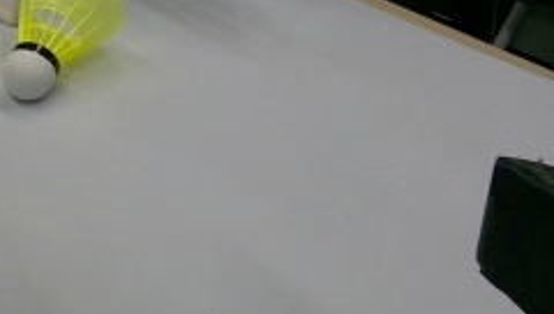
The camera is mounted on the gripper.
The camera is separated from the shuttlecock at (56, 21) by 25 cm.
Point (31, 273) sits 17 cm from the camera.
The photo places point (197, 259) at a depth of 20 cm.
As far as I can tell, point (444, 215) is 26 cm from the camera.
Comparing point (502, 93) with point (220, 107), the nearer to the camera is point (220, 107).
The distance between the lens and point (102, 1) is 27 cm.
